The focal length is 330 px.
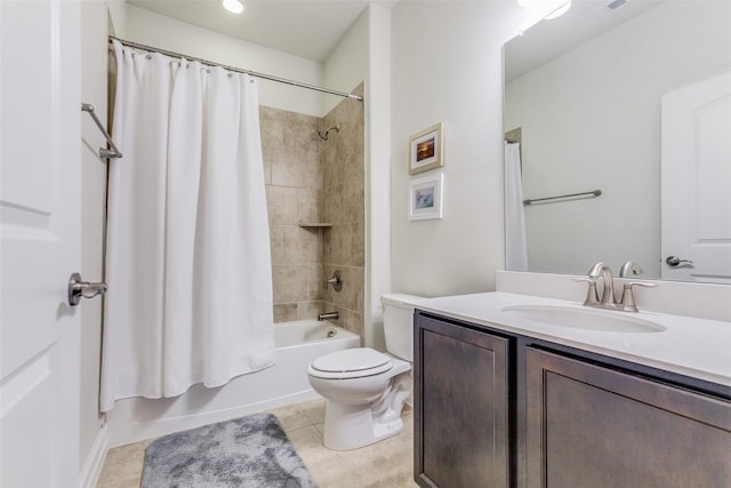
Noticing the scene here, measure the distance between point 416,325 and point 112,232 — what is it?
1.53 metres

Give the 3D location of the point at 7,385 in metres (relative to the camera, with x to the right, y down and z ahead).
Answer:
(-0.46, 0.18, 0.42)

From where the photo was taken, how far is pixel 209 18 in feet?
7.74

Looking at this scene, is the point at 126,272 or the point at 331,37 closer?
the point at 126,272

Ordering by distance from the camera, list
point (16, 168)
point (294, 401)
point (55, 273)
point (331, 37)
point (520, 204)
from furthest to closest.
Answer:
1. point (331, 37)
2. point (294, 401)
3. point (520, 204)
4. point (55, 273)
5. point (16, 168)

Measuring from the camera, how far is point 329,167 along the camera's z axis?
2.82m

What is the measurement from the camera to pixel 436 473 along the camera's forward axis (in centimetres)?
114

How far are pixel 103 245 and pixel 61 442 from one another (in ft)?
4.30

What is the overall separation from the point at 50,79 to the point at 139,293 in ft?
4.70

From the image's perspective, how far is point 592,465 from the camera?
2.38ft

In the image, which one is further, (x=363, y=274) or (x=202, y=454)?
(x=363, y=274)

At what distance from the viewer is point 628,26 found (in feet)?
3.77

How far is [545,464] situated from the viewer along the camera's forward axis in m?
0.81

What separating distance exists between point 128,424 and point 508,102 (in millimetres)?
2476

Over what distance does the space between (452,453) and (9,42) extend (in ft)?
4.50

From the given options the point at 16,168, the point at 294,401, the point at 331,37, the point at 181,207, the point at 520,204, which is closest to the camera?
the point at 16,168

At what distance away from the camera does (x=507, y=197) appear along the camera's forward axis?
1.55 metres

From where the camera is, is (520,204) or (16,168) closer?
(16,168)

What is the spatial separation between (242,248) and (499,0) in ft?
6.11

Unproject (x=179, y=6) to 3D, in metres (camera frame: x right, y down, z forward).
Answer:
(-1.25, -1.60, 2.24)

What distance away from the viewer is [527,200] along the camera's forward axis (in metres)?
1.48

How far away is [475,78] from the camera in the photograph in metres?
1.68

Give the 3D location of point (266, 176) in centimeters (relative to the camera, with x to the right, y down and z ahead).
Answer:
(-81, -55, 271)
